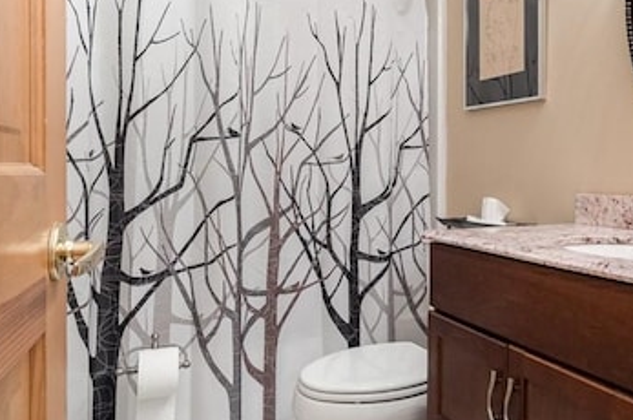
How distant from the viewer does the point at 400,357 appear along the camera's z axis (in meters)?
1.72

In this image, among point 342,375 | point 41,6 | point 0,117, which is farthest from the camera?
point 342,375

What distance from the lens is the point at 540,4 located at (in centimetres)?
148

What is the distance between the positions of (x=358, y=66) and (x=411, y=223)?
66 cm

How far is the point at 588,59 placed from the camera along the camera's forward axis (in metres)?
1.34

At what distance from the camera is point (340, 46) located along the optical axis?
1.88 meters

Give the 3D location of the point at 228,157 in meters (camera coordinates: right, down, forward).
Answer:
(-0.28, -0.18, 1.79)

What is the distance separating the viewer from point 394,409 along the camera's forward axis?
1.50 metres

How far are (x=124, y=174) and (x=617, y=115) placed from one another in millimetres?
1504

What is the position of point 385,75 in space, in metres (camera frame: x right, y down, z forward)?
(0.28, -0.53, 1.95)

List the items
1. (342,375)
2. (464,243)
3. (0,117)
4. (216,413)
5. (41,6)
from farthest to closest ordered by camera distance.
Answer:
(216,413)
(342,375)
(464,243)
(41,6)
(0,117)

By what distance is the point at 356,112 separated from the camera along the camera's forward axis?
1.91m

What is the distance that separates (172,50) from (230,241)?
0.66 m

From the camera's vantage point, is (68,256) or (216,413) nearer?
(68,256)

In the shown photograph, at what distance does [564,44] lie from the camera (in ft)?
4.67

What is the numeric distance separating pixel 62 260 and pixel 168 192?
3.34 feet

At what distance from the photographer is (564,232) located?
1261mm

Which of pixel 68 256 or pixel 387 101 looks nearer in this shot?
pixel 68 256

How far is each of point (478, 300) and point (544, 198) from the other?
59 cm

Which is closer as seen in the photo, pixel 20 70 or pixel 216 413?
pixel 20 70

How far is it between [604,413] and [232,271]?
50.6 inches

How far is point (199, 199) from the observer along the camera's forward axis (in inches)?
70.7

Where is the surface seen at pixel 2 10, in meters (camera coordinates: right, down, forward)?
(-0.31, -0.21, 0.58)
